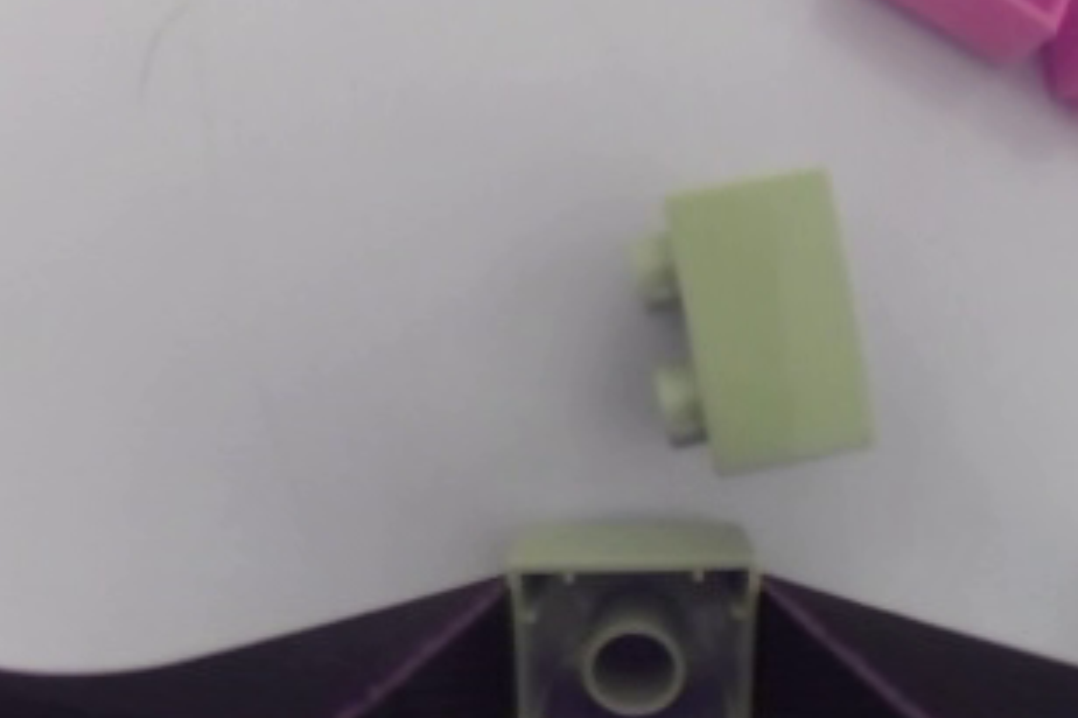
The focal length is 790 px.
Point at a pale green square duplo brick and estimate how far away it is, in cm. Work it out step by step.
Position in the image: (747, 253)
Edge pixels: (729, 188), (775, 464)
Size in the image = sqrt((775 - 729)**2 + (464 - 188)**2) = 280 px
True size ~ 3.0 cm
Depth = focal length * true size / size in the image = 790 * 3.0 / 280 = 8.5 cm
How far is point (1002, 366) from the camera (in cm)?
11.4
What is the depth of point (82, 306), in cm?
12.2
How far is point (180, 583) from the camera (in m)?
0.124
